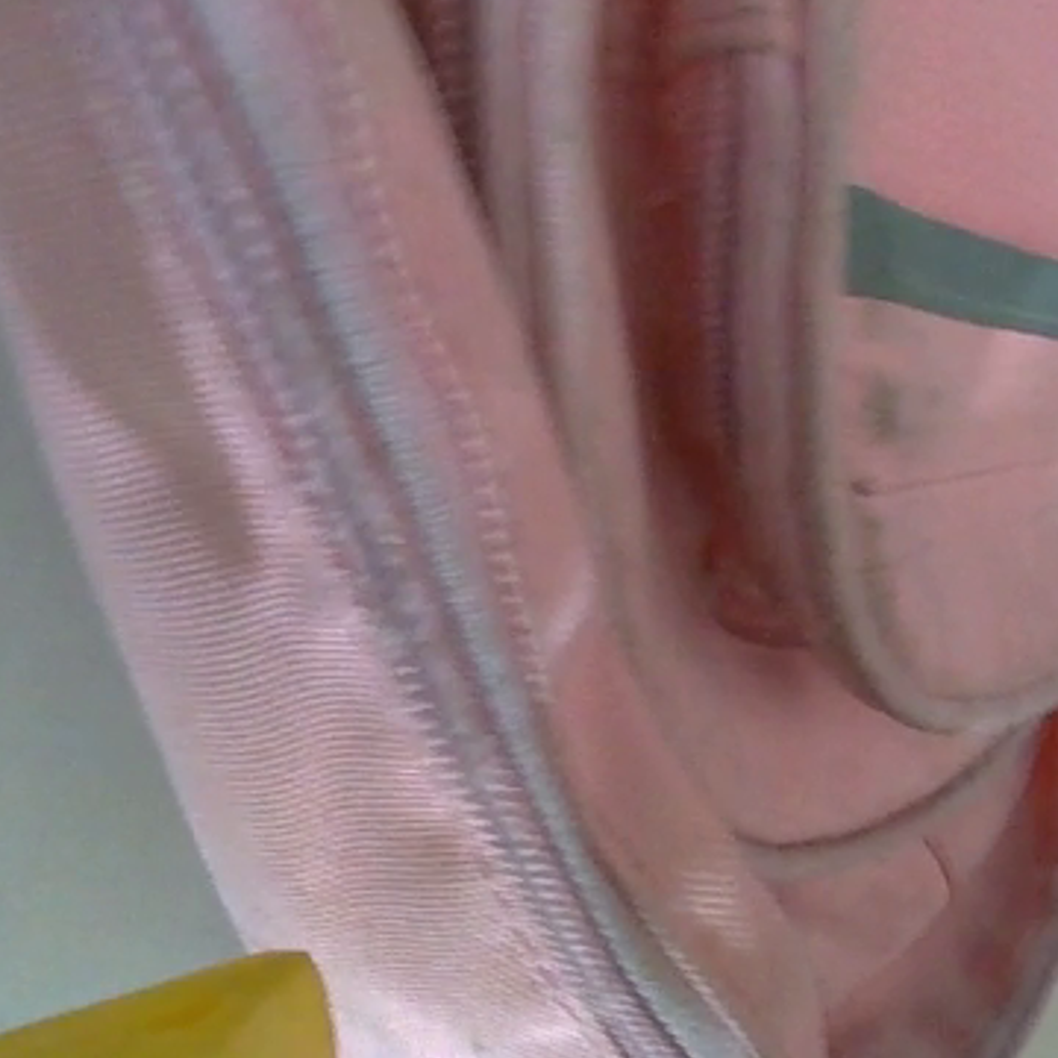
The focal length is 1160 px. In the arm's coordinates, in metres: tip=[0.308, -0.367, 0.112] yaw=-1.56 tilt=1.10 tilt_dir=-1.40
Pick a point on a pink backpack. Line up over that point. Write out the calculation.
Pink backpack: pixel (606, 324)
Spot straight below the gripper: (505, 933)
Gap right in the picture ≈ 0.021 m
Gap up in the picture ≈ 0.051 m
Picture right, in the arm's axes = (cos(yaw), sin(yaw)) = (cos(-1.56), sin(-1.56)) = (0.011, -1.000)
Picture up, in the arm's axes = (-sin(yaw), cos(yaw)) = (1.000, 0.011)
Move = gap right × picture right + gap up × picture up = 0.021 × (0.011, -1.000) + 0.051 × (1.000, 0.011) = (0.051, -0.020) m
Goal = tip + move = (0.308, -0.367) + (0.051, -0.020) = (0.359, -0.387) m
Distance to move = √(0.051² + (-0.020)²) = 0.055 m
Lined up already (within 0.02 m)? 0.055 ≥ 0.02, so no
